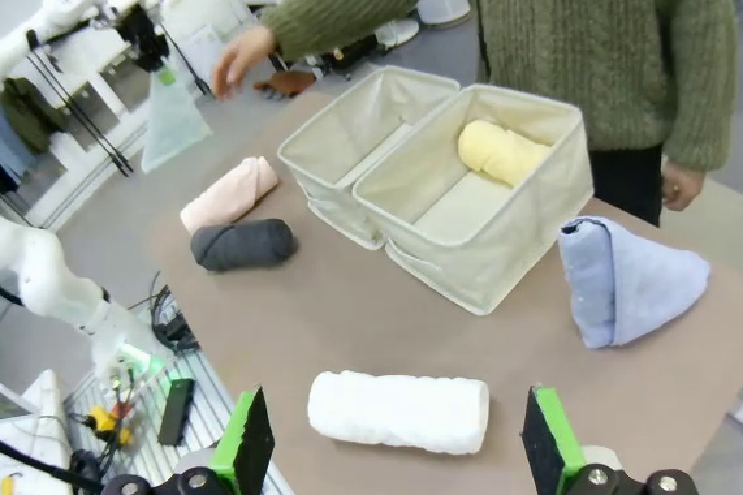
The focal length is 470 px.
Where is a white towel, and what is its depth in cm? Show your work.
Position in the image: (401, 410)
Opposite edges: (395, 447), (400, 376)
Span in pixels = sqrt((400 - 395)^2 + (447 - 376)^2) = 71 px
Physical span: about 8.2 cm
Distance from the camera = focal length * physical span / span in pixels = 470 * 8.2 / 71 = 54.3 cm
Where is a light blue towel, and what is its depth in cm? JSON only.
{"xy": [620, 280], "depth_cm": 43.7}
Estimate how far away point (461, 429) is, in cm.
45.9
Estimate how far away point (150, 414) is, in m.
0.924
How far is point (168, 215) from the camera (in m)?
1.097
